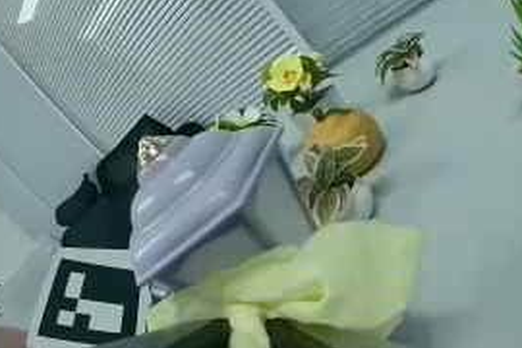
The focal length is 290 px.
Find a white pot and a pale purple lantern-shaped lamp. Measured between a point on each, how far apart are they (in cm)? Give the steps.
White pot: pixel (408, 80), depth ~ 35.9 cm
Pale purple lantern-shaped lamp: pixel (209, 207), depth ~ 8.1 cm
Gap across the image ~ 27.1 cm
Depth gap = 35.9 - 8.1 = 27.8 cm
Straight-line distance = sqrt(gap across the image**2 + depth gap**2) = sqrt(27.1**2 + 27.8**2) = 38.8 cm
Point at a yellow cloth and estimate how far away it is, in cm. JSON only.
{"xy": [321, 287], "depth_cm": 9.0}
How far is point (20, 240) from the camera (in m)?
2.61
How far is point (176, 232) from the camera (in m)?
0.08
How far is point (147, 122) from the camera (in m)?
1.03
